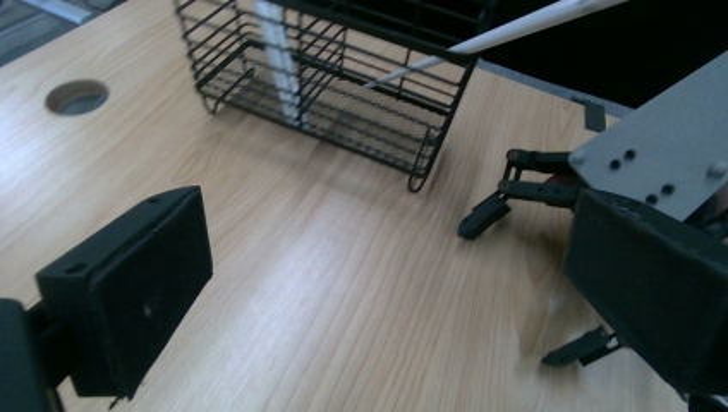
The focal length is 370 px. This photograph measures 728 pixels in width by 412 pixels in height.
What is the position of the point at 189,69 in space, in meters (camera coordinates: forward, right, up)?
(0.367, -0.173, 0.135)

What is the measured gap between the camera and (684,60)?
39.48 inches

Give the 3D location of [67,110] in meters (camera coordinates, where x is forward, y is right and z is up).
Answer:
(0.331, -0.266, 0.086)

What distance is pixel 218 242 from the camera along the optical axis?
0.858 feet

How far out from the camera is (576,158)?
0.179 metres

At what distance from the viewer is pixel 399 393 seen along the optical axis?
0.716ft

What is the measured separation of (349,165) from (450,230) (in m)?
0.099

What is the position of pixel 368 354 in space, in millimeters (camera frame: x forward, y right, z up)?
(230, 3, -92)

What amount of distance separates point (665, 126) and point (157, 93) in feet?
1.236

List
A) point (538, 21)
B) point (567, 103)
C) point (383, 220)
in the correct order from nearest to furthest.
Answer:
point (538, 21) < point (383, 220) < point (567, 103)

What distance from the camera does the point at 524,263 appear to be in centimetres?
27.9

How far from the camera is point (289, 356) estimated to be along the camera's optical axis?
0.224 meters

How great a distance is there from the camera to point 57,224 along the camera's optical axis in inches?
10.12

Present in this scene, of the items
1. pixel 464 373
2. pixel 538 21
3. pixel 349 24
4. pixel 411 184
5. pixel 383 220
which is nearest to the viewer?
pixel 538 21

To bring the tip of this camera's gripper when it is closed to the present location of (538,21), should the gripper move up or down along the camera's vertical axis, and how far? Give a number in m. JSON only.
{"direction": "up", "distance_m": 0.077}

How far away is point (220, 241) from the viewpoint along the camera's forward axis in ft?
0.862

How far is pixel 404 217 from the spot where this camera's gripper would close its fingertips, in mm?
182

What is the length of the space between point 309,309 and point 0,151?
27.3 cm

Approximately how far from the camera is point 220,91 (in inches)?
13.55

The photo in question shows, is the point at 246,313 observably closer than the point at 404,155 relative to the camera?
Yes

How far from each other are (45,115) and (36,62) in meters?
0.080

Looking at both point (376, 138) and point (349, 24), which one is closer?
point (349, 24)

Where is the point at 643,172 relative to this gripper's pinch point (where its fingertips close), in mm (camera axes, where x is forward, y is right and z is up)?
(54, 115, 17)

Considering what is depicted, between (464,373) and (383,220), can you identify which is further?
(383,220)

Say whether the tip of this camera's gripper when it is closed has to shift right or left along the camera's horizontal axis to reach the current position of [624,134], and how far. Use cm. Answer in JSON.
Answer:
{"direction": "right", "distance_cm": 11.1}

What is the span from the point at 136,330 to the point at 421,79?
0.369 meters

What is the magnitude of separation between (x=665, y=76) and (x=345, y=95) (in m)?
1.156
